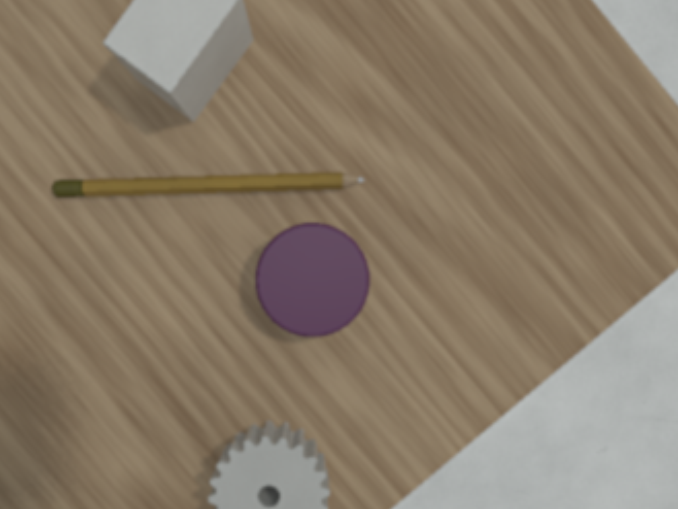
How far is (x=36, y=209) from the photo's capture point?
0.24 metres

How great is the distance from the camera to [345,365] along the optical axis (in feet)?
0.80

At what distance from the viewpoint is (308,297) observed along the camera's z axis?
0.729 feet

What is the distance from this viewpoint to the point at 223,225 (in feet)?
0.79

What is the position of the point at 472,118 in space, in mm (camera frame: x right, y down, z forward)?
(53, -54, 248)

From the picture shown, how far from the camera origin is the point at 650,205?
0.821 feet

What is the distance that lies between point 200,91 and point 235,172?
1.32 inches

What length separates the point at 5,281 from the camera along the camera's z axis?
23.7cm

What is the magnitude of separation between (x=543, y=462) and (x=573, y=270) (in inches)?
3.16

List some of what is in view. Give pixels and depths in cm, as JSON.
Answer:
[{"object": "block", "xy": [182, 34], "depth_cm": 20.2}, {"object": "gear", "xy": [268, 507], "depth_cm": 21.8}, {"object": "cylinder", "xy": [312, 279], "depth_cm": 22.2}, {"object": "pencil", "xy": [202, 184], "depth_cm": 23.5}]

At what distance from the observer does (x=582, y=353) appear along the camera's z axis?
250mm

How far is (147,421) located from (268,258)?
8.7 cm

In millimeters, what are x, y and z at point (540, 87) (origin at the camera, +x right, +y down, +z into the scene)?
(80, -66, 249)

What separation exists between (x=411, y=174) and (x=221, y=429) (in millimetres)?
130

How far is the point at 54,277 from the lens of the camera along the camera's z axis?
0.782ft
